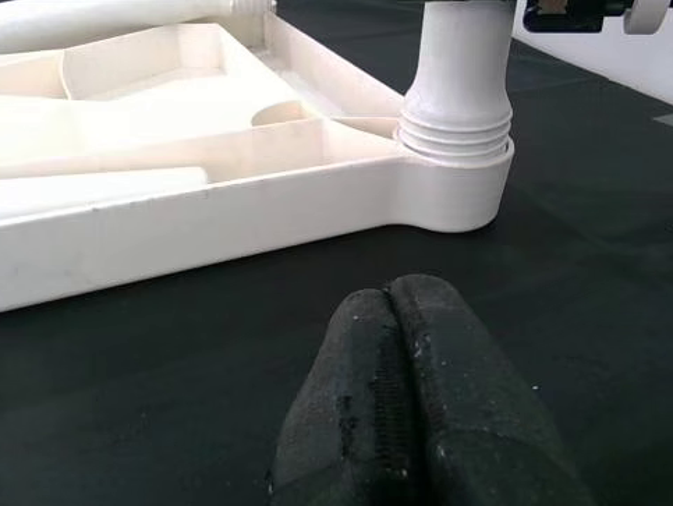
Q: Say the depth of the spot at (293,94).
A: 300 mm
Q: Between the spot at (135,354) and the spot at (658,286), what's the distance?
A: 230 mm
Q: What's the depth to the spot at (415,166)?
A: 260 mm
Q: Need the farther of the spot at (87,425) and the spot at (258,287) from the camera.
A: The spot at (258,287)
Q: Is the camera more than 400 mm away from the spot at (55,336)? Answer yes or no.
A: No
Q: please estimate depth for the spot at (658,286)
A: 256 mm
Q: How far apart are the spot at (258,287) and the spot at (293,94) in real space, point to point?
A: 113 mm
